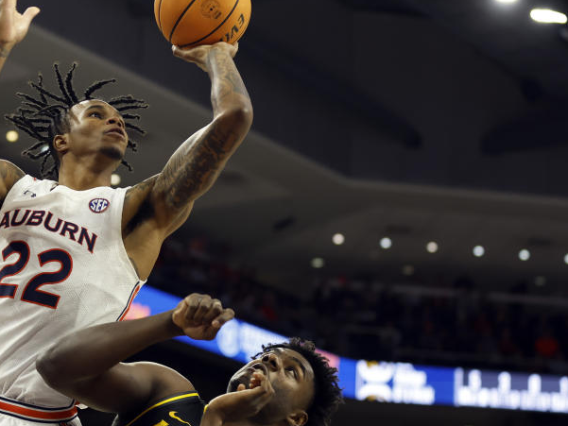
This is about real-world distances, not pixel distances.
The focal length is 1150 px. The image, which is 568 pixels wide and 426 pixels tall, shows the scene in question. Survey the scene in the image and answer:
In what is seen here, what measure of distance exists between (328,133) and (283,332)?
3101 millimetres

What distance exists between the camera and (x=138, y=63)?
14243 mm

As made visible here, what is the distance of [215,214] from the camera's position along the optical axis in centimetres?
1954

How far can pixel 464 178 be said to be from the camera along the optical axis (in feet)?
60.0

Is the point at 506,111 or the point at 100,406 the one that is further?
the point at 506,111

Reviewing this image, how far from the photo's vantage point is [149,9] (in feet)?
46.7

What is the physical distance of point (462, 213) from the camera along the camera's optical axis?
19.3m

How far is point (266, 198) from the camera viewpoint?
1872cm

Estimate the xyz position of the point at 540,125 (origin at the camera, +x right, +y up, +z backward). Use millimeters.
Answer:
(4006, 1375, -18092)

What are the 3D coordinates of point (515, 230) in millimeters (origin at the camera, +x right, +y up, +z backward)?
(3987, -293, -19902)

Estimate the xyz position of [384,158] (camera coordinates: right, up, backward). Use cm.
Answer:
(157, 86, -1808)

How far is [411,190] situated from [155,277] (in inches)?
202

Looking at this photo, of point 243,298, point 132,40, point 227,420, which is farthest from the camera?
point 243,298

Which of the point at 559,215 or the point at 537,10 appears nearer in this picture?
the point at 537,10

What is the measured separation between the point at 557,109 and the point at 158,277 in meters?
7.21

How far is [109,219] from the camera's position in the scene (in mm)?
3038

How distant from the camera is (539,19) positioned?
49.4 feet

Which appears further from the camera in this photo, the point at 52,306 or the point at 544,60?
the point at 544,60

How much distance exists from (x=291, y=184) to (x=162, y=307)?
165 inches

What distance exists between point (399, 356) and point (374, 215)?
2676 mm

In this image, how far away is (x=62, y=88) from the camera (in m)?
3.61

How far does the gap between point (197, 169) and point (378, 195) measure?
15649 millimetres

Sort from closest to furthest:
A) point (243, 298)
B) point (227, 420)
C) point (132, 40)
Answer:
1. point (227, 420)
2. point (132, 40)
3. point (243, 298)
